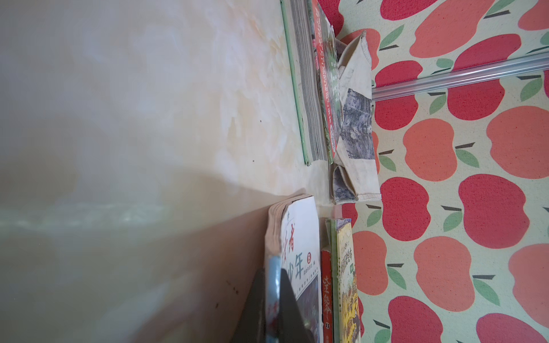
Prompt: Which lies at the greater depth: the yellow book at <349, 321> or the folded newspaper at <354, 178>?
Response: folded newspaper

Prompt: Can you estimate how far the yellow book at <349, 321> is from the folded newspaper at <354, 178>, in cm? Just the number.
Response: 25.3

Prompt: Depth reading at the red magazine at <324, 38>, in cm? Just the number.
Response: 26.6

